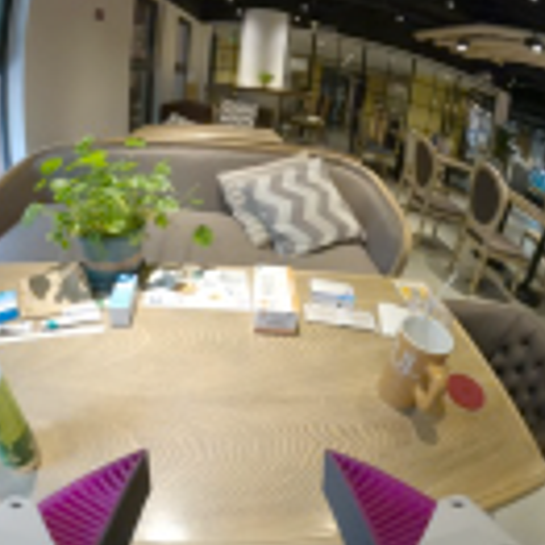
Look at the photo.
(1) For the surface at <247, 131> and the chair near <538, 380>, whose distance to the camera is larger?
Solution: the surface at <247, 131>
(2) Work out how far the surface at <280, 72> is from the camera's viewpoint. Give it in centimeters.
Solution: approximately 465.9 cm
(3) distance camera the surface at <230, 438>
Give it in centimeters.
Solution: approximately 44.0 cm
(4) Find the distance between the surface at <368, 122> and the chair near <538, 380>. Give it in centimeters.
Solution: approximately 597.8 cm
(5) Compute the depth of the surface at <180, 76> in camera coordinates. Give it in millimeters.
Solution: approximately 5049 mm
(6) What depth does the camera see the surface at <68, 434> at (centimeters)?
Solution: approximately 39.2 cm
